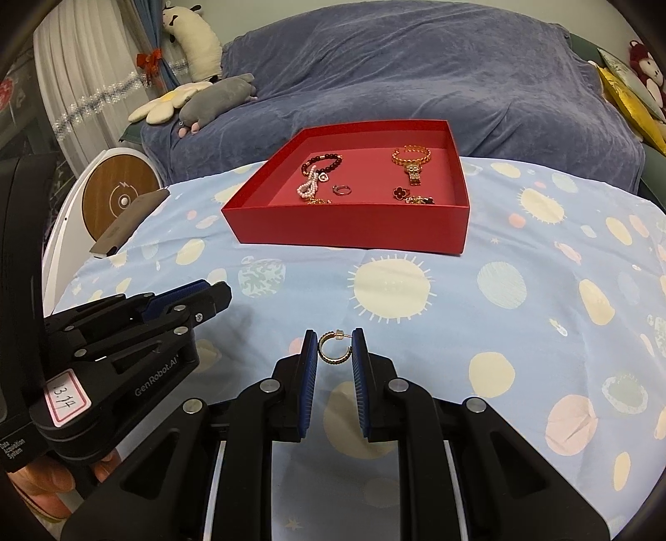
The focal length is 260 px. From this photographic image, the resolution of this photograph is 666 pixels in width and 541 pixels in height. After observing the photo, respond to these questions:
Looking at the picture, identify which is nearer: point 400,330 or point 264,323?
point 400,330

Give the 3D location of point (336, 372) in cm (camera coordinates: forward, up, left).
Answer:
(16.3, -6.8, -0.2)

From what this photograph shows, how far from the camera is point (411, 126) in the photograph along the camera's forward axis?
1.092 ft

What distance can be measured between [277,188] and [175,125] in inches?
43.45

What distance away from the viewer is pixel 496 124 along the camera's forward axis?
552 millimetres

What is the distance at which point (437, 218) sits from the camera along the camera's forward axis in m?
0.183

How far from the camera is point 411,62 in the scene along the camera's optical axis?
768mm

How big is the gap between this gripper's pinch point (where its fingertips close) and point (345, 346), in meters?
0.013

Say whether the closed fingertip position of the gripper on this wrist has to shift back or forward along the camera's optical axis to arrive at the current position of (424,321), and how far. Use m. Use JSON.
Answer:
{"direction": "forward", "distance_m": 0.045}

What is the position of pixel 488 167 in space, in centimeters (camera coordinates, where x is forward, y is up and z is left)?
(29.6, 14.8, -22.2)

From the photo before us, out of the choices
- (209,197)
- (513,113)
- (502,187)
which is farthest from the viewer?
(513,113)

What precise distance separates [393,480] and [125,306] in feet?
0.628

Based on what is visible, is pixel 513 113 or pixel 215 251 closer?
pixel 215 251

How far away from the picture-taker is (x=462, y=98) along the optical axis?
58.0 centimetres

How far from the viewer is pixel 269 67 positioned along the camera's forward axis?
3.465 ft

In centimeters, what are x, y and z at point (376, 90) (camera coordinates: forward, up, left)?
(69.9, 60.4, -14.6)

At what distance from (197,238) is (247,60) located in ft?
4.753

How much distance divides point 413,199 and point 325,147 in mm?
216

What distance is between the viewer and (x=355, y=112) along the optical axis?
0.683m

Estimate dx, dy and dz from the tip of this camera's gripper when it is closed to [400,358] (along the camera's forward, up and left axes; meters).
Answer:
(0.031, -0.023, -0.044)

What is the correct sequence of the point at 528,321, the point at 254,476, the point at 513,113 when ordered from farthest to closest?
the point at 513,113 → the point at 528,321 → the point at 254,476

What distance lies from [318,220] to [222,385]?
15.9 cm

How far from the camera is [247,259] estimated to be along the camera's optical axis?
26.0cm

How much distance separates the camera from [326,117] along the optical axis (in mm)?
715

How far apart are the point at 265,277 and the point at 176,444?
0.188 m

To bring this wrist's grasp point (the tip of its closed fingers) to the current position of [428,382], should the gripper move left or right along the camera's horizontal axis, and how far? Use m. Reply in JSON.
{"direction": "right", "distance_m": 0.059}

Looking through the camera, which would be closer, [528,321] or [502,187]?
[528,321]
